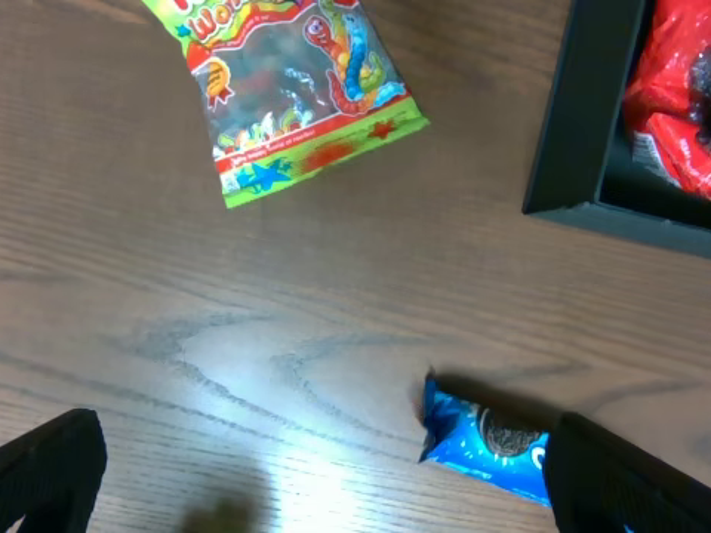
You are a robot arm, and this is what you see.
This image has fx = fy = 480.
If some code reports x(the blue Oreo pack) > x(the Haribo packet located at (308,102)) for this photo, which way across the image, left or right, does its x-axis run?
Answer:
right
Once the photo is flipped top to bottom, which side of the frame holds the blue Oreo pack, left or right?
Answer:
right
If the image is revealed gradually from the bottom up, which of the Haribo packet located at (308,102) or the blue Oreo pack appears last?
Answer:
the Haribo packet
